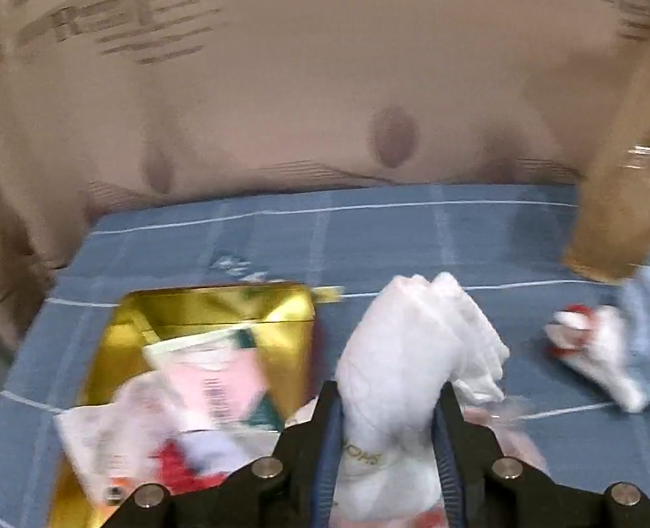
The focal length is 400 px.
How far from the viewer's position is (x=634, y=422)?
0.682ft

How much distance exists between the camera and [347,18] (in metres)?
0.331

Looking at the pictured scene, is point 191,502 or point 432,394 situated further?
point 432,394

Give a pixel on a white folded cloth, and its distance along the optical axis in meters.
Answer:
[425,351], 0.104 meters

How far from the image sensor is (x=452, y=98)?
38.3 cm

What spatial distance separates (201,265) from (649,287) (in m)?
0.416

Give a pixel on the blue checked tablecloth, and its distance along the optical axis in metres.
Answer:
[522, 242], 0.363 metres

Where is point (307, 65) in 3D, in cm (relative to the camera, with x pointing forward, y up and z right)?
(37.1, 20.4, -2.4)

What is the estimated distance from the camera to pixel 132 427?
245 mm

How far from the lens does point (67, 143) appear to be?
437 millimetres

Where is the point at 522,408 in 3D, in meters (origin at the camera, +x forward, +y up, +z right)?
(0.241, -0.102, 0.137)

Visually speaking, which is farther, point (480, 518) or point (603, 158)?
point (603, 158)

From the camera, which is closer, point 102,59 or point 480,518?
point 480,518

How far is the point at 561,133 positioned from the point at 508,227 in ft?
0.470

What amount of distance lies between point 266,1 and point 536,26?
0.878 ft

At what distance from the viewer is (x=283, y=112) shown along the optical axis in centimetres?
41.0

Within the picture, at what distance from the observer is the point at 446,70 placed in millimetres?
360

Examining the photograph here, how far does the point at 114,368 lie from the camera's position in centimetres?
28.9

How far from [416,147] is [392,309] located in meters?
0.363
